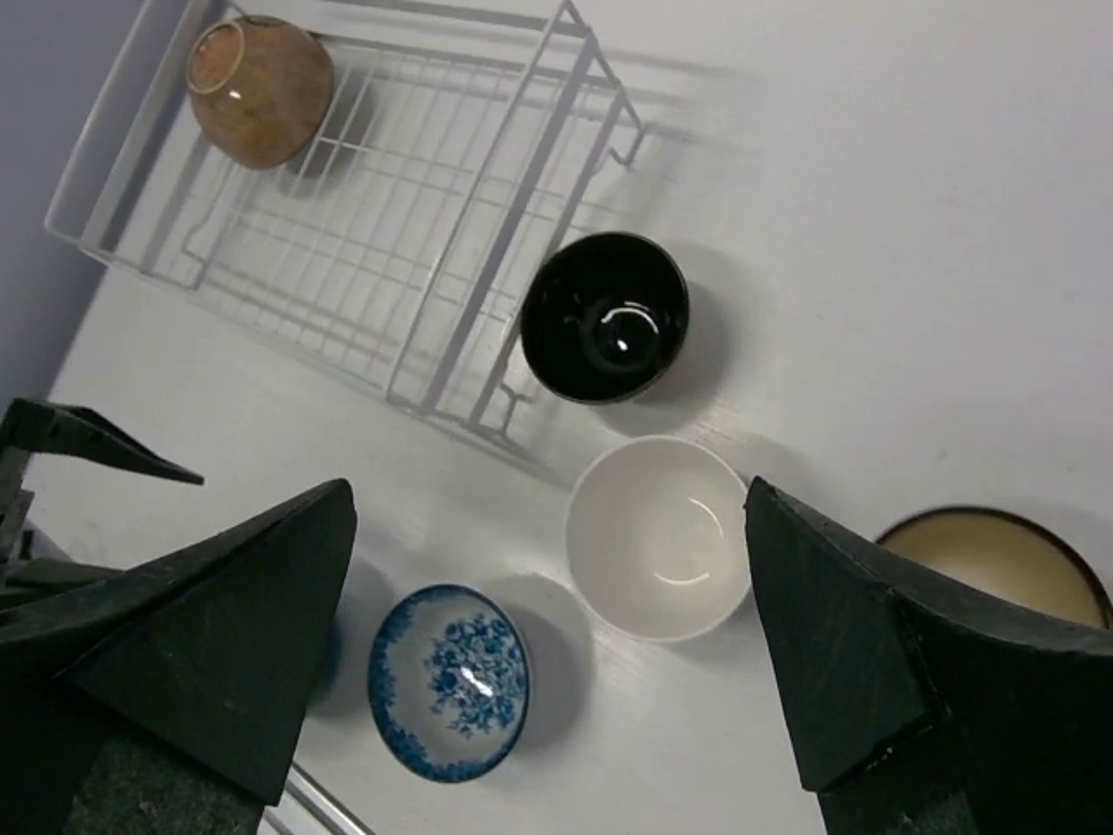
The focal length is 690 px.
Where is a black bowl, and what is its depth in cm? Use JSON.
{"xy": [604, 308], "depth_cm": 47.6}
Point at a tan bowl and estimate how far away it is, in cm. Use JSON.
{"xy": [256, 73], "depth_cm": 54.1}
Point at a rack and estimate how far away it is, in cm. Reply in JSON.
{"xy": [385, 253], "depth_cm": 58.8}
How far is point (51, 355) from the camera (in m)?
0.773
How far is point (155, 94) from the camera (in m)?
0.590
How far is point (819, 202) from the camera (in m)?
0.451
